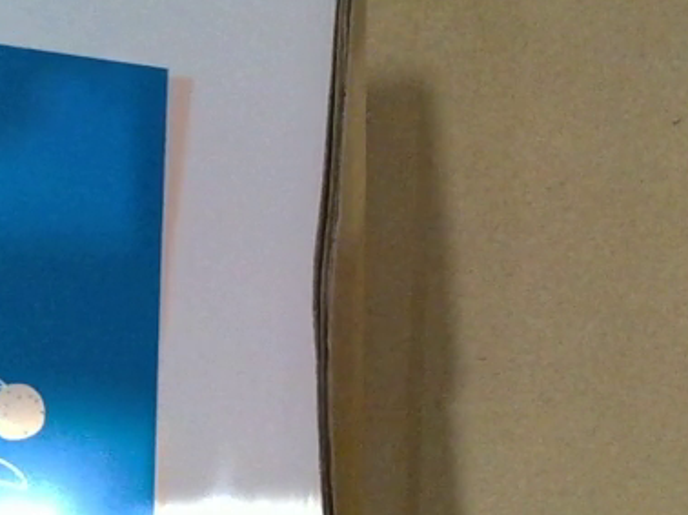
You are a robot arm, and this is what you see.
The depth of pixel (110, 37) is 46.9 centimeters.
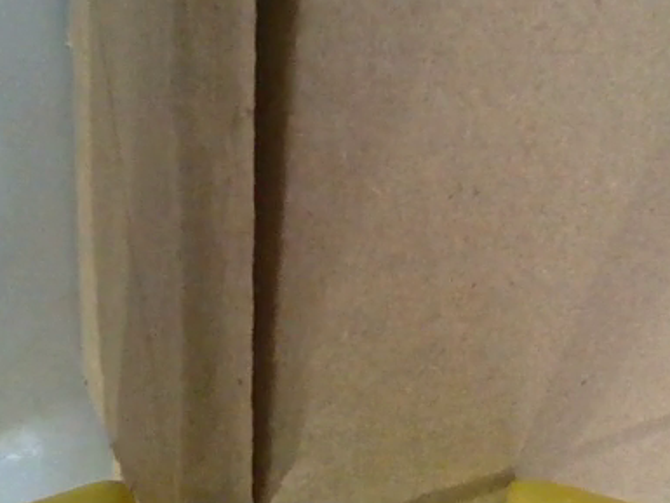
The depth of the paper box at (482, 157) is 8.4 centimeters.
